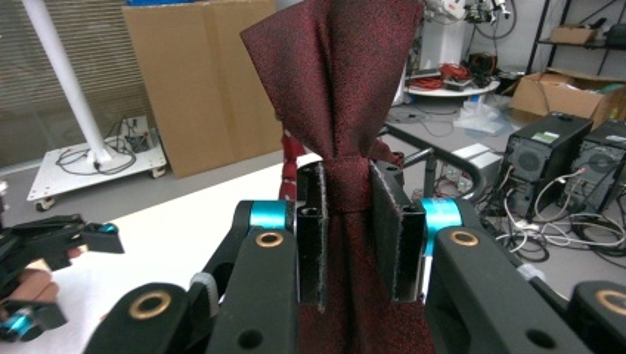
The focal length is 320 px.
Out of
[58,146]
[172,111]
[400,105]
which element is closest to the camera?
[172,111]

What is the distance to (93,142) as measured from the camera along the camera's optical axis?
171.9 centimetres

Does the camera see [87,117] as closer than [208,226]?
No

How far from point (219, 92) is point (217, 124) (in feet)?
0.594

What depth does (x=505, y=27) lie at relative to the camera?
276.4cm

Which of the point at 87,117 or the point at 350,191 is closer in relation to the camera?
the point at 350,191

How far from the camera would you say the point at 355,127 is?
0.100 meters

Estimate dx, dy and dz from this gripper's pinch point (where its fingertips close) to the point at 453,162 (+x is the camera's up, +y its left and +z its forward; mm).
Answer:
(17, -79, 86)

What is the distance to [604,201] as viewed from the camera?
50.76 inches

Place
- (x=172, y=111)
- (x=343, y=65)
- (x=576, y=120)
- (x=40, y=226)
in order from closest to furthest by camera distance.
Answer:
(x=343, y=65), (x=40, y=226), (x=576, y=120), (x=172, y=111)

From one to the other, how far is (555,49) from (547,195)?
6.215 feet

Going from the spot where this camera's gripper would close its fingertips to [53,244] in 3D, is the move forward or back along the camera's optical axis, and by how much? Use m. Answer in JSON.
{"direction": "forward", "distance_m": 0.189}

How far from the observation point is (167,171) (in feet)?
6.173

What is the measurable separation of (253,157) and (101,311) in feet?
5.558

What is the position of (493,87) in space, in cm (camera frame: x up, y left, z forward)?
(72.5, -146.7, 257.3)

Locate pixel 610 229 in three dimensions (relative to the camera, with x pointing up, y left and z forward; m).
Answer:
(-0.210, -1.199, 1.280)

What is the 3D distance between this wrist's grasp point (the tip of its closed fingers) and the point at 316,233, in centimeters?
3.2

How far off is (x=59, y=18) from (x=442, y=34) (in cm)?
263.7

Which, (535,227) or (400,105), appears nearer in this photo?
(535,227)

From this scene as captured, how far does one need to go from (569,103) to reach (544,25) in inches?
40.05

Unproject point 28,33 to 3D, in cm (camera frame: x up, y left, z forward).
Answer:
(83.1, 163.5, 183.6)

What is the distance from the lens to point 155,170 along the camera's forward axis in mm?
1789

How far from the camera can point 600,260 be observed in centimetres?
116.6

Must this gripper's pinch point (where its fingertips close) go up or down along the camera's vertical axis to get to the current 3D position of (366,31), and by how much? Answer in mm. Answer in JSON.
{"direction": "up", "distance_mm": 51}

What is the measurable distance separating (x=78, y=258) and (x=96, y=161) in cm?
164.4

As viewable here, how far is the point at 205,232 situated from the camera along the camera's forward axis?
0.447 m

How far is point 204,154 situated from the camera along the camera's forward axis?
1838mm
